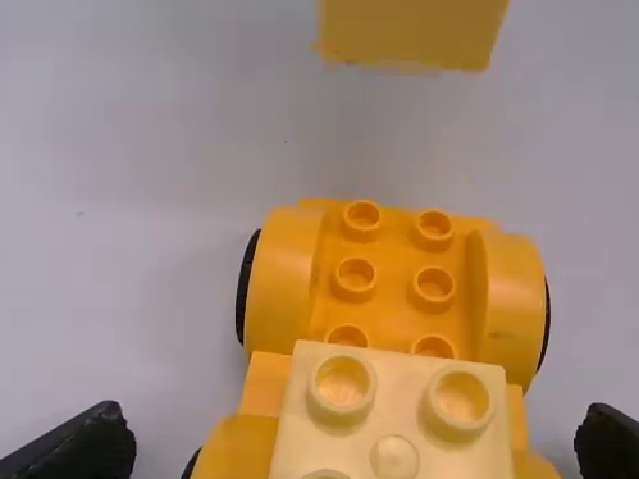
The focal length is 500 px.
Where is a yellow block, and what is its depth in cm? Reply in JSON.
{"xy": [433, 283], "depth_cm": 10.6}
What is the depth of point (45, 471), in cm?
6.9
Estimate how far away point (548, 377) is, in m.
0.12
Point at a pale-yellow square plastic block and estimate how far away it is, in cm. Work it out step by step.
Position in the image: (393, 451)
Endpoints: (275, 446), (509, 446)
Span in pixels = 509 - 275 = 234 px
Real span ≈ 3.1 cm
Depth = focal length · real span / span in pixels = 500 · 3.1 / 234 = 6.6 cm
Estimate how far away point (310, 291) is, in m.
0.09
